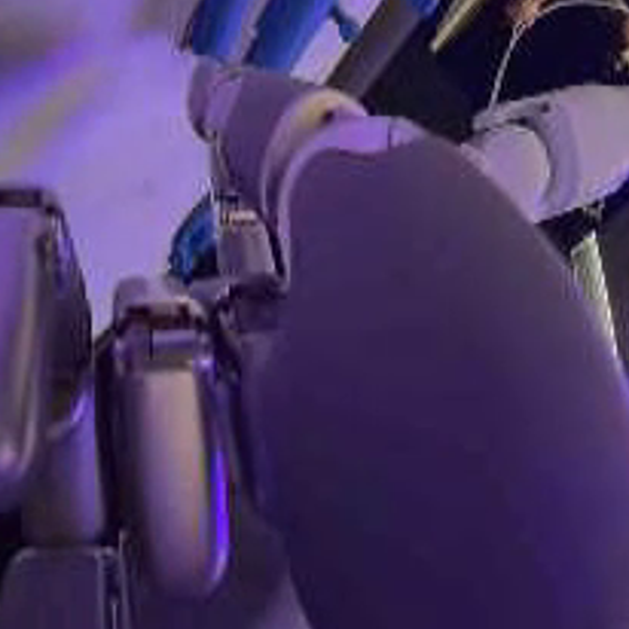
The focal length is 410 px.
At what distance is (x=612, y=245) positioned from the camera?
2.322 metres

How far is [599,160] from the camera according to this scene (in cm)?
36.0

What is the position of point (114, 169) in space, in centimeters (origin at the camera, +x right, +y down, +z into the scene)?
(-9.2, -5.1, 17.0)

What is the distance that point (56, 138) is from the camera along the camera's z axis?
0.120 m

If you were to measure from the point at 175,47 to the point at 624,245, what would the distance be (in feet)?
9.627

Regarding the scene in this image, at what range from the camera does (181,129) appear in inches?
7.84

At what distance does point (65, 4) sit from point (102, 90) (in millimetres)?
41

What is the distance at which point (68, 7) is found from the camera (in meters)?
0.085

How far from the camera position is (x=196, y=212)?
32.2 centimetres

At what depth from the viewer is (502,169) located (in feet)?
1.183

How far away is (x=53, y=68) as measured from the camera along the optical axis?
3.78 inches

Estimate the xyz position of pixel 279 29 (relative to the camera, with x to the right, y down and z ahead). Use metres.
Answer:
(-0.014, -0.089, 0.144)

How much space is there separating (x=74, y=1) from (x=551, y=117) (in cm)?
42.4

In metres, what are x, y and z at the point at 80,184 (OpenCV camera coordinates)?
(-0.100, -0.041, 0.154)

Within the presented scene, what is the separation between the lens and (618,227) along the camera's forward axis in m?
2.322
